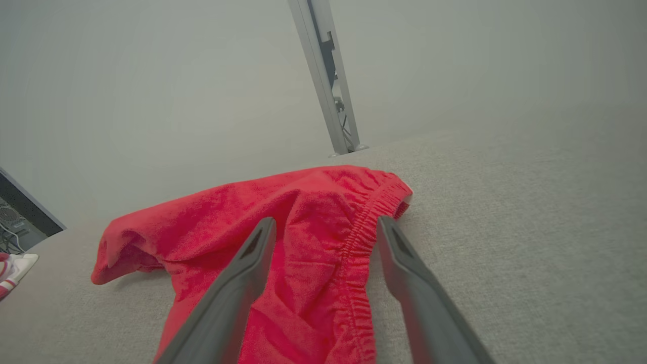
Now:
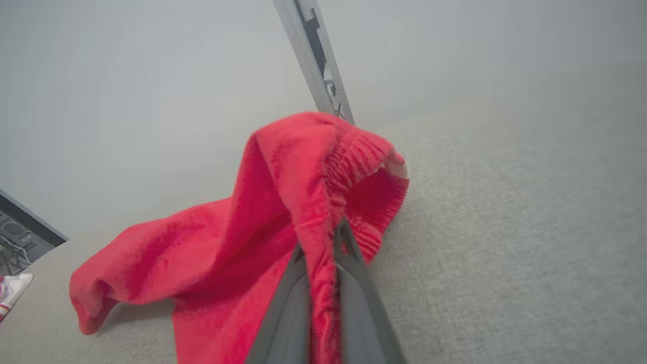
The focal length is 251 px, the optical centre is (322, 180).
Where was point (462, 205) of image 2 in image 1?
[455, 210]
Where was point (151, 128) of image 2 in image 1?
[164, 126]
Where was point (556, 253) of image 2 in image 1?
[531, 251]
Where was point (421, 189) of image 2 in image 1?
[421, 196]
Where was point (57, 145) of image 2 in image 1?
[69, 135]
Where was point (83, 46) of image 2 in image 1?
[109, 44]
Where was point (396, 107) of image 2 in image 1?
[398, 127]
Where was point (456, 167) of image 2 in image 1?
[452, 180]
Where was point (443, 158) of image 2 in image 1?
[441, 172]
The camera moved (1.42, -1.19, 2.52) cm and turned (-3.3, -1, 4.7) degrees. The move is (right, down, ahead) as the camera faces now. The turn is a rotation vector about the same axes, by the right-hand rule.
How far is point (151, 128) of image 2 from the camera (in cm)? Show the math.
Same point in image 1: (164, 126)
Lens distortion: small
Without the rotation = (164, 126) rotated by (3.3, 1, -4.7) degrees = (164, 124)
Shift in x = 164 - 151 = 13 px
Pixels from centre = 164 - 322 = -158 px
Depth = (focal length × move right - pixels from centre × move ahead) / shift = (251 × 1.42 - (-158) × 2.52) / 13 = (356.42 - (-398.16)) / 13 = 754.58 / 13 = 58.0 cm
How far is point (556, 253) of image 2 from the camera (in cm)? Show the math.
Same point in image 1: (531, 251)
Lens distortion: too large to triangulate
Depth ≈ 11.5 cm
